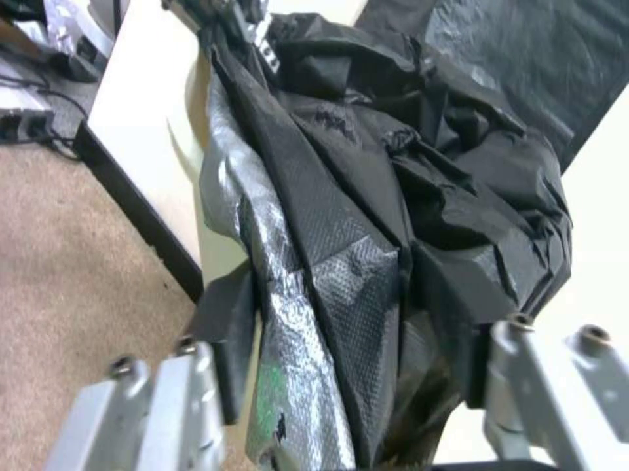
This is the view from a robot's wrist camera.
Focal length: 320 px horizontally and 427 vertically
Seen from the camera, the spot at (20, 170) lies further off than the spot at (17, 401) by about twenty centimetres.
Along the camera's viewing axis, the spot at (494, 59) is forty-two centimetres out.
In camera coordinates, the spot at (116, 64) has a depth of sixty-nine centimetres.
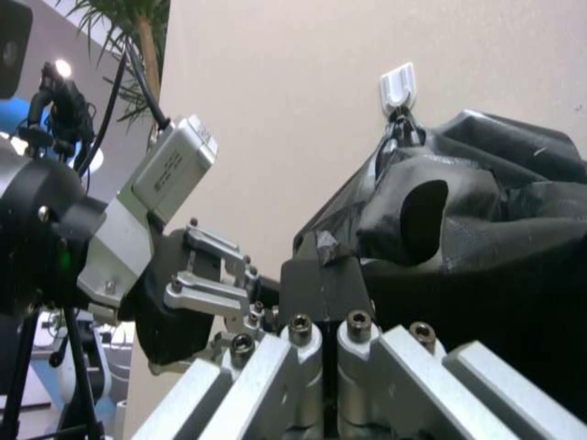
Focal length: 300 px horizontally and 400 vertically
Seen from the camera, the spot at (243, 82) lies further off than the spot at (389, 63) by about eighteen centimetres.
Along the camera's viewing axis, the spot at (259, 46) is fifty-nine centimetres out.
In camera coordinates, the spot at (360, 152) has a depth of forty-one centimetres.
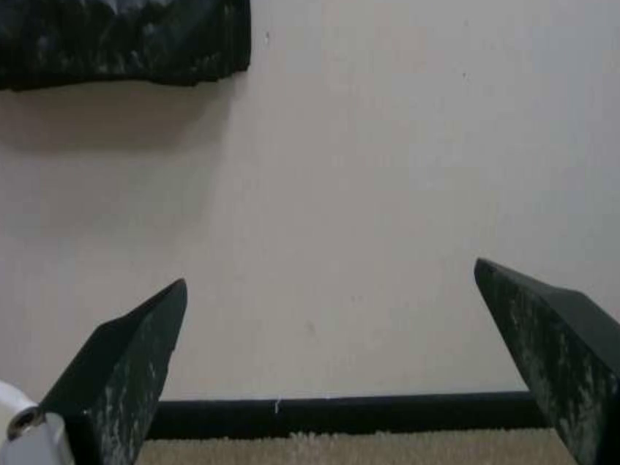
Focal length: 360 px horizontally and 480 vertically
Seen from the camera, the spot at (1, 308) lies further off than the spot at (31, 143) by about seven centimetres.
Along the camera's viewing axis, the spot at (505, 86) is forty-eight centimetres out.
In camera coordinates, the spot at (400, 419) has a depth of sixty-five centimetres.
